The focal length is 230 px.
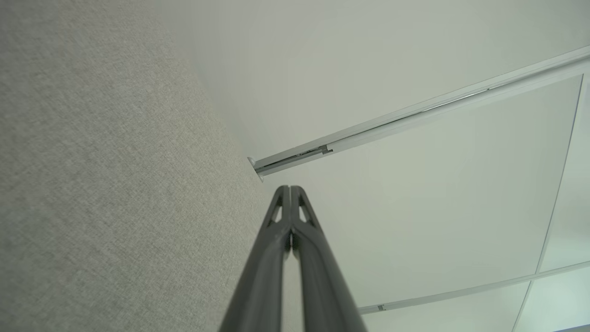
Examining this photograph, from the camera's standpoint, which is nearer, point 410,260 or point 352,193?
point 352,193

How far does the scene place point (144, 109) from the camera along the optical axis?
20.5 cm

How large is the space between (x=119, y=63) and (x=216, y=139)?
144 millimetres

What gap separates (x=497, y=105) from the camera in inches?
25.98

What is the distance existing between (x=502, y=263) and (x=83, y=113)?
4.903ft

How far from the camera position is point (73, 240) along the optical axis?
0.122 meters

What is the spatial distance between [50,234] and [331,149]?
0.688m

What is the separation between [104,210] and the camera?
14.3 cm

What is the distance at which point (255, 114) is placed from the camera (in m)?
0.678

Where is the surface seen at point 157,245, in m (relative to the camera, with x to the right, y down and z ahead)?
(-0.107, 0.053, 0.171)

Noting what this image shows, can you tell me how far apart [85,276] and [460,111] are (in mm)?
872

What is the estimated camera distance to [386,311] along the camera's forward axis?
122.0cm

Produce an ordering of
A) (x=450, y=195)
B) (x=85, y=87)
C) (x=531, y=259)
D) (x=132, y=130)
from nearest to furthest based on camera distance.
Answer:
(x=85, y=87) → (x=132, y=130) → (x=450, y=195) → (x=531, y=259)

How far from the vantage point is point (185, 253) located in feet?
0.636

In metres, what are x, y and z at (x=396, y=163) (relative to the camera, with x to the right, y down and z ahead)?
(0.346, -0.045, 0.772)

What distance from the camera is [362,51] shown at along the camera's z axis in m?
0.592

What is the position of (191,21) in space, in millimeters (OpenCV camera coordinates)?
(-262, -390, 550)

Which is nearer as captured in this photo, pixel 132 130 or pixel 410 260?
pixel 132 130

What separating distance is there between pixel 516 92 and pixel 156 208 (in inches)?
36.35

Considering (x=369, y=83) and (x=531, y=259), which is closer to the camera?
(x=369, y=83)

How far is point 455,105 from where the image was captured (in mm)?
659

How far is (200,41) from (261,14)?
0.564ft

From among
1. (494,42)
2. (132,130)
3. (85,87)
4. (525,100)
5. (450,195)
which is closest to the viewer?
(85,87)
